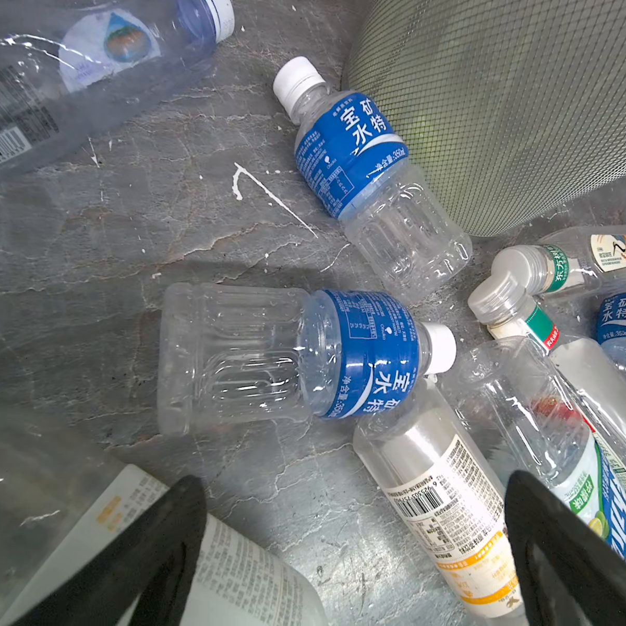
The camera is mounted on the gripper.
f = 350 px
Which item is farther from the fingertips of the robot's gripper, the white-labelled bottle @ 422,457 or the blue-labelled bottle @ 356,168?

The blue-labelled bottle.

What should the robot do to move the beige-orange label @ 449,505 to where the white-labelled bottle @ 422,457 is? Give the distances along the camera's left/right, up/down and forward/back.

1.4 cm left / 2.3 cm up / 0.0 cm forward.

